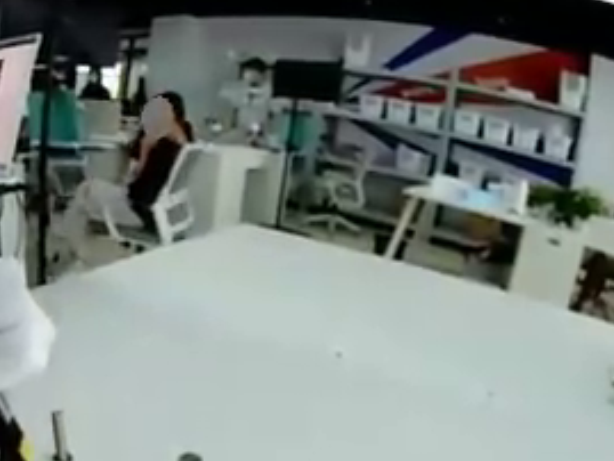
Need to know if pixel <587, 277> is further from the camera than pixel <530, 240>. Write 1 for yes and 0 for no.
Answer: 1
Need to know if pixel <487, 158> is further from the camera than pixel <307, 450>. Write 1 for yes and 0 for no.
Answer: 1
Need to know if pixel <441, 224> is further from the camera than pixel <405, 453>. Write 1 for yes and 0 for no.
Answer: 1
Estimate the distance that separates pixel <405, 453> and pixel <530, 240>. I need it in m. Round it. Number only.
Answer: 2.6
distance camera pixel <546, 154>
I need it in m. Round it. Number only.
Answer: 4.6
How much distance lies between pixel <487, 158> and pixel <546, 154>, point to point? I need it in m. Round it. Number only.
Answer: 0.7
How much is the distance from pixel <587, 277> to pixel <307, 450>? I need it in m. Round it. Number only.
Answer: 3.6
